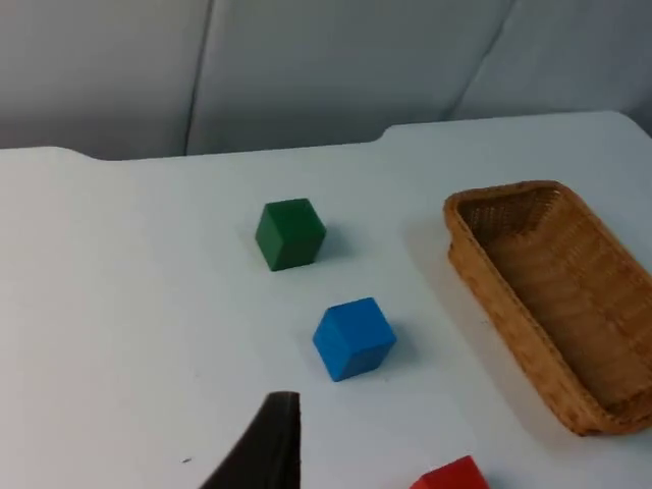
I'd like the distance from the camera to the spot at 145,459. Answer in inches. 18.8 inches.
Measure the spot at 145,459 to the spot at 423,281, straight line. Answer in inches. 13.5 inches.
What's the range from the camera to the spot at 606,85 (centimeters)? 103.3 centimeters.
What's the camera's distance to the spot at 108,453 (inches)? 18.6 inches.
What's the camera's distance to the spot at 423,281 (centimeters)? 68.3 centimeters.
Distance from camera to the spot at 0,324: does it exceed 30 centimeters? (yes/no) Yes.
